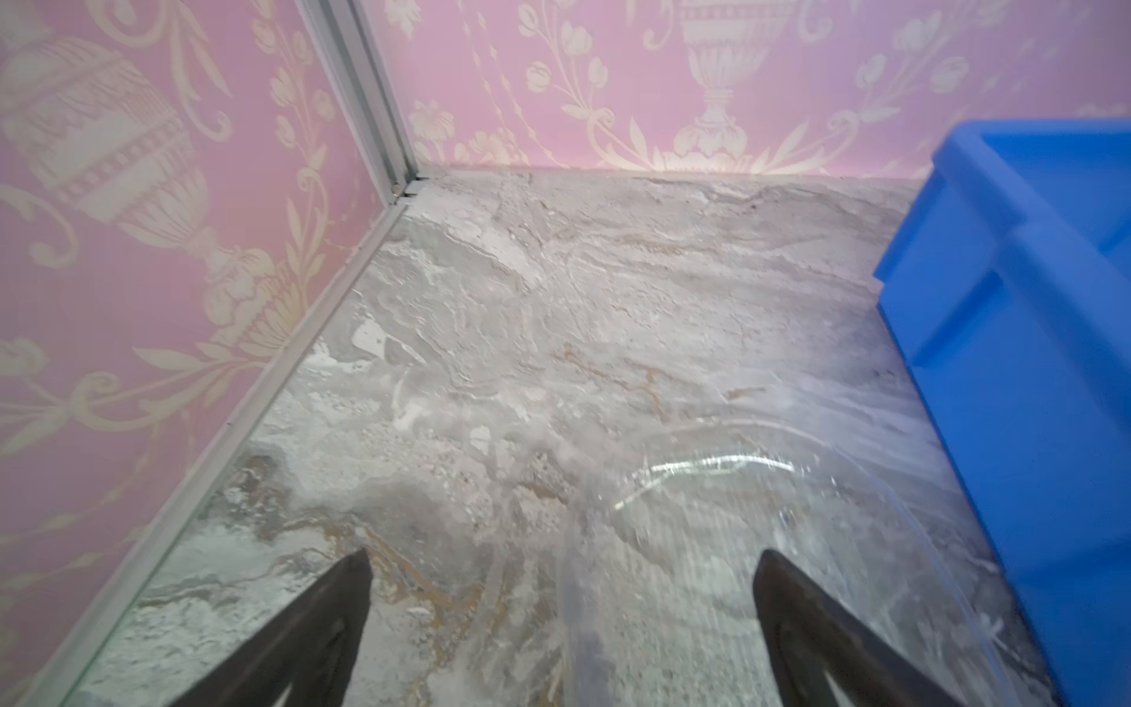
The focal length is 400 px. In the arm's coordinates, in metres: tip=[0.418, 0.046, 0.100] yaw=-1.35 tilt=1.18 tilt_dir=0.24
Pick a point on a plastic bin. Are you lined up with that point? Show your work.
Plastic bin: pixel (1003, 271)
Where the gripper would land if it went straight down: (569, 634)
Offset right in the image ≈ 0.165 m
Offset up in the image ≈ 0.091 m
Image right, in the arm's axes = (cos(yaw), sin(yaw)) = (cos(-1.35), sin(-1.35)) = (0.219, -0.976)
Image up, in the arm's axes = (-sin(yaw), cos(yaw)) = (0.976, 0.219)
Move = offset right × image right + offset up × image up = 0.165 × (0.219, -0.976) + 0.091 × (0.976, 0.219) = (0.125, -0.141) m
Target = tip + move = (0.418, 0.046) + (0.125, -0.141) = (0.543, -0.095) m
Length of the move = √(0.125² + (-0.141)²) = 0.188 m
Lined up (within 0.02 m)? 0.188 ≥ 0.02, so no
